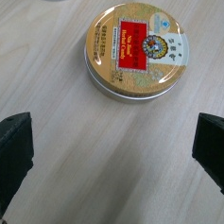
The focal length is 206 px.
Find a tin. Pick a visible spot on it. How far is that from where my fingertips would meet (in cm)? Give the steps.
Where the fingertips would meet: at (112, 124), depth ≈ 11.4 cm
Tin: at (136, 50), depth ≈ 13.6 cm
Ahead = object depth − fingertip depth = 13.6 − 11.4 = 2.2 cm
Right of the fingertips ≈ 1.8 cm
Down from the fingertips ≈ -4.7 cm
Total distance = √(ahead² + right² + down²) = √(2.2² + 1.8² + (-4.7)²) = 5.5 cm
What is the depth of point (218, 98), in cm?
15.5
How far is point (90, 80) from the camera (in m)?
0.154
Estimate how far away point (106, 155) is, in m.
0.139
